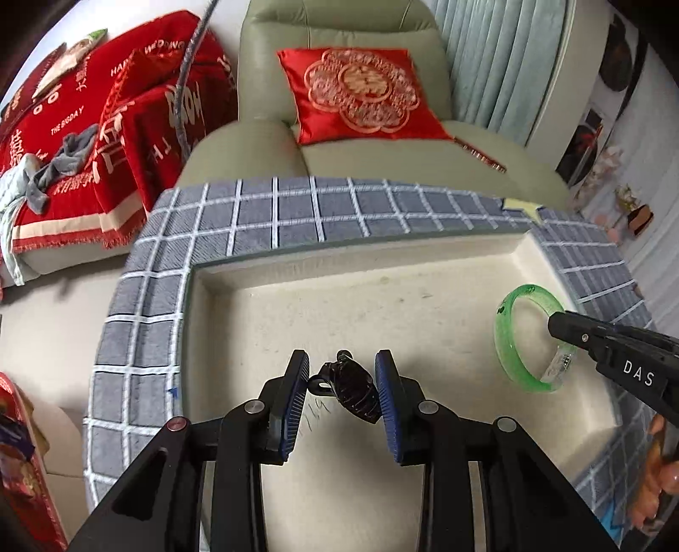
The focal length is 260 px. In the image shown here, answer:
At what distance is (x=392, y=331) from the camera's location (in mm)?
169

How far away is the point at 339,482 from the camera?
0.12 m

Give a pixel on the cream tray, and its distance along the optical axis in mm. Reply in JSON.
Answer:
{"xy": [382, 263], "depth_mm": 193}

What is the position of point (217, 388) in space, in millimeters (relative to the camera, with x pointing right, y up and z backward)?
(-75, -59, -137)

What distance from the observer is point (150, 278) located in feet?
0.58

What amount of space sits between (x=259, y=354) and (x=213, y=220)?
5.74 inches

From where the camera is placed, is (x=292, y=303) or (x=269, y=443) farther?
(x=292, y=303)

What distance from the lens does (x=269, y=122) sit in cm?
54.0

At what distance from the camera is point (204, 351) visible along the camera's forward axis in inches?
5.64

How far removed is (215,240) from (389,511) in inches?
9.42

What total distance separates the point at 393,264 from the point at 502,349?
0.334 feet

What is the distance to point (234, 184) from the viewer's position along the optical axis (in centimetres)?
25.1

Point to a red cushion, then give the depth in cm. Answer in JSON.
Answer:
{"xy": [361, 98], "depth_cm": 52.1}

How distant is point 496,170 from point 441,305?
21.38 inches

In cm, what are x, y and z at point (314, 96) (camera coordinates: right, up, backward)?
(-6.9, 48.0, -51.5)

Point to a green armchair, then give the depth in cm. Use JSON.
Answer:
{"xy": [339, 85], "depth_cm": 51.0}

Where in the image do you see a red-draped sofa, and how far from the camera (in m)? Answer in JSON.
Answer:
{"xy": [152, 127], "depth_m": 0.399}

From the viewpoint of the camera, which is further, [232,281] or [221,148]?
[221,148]

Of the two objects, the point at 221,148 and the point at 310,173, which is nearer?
the point at 221,148

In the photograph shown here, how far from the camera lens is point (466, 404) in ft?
0.47

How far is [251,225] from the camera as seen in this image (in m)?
0.22

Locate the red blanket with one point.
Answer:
(63,123)
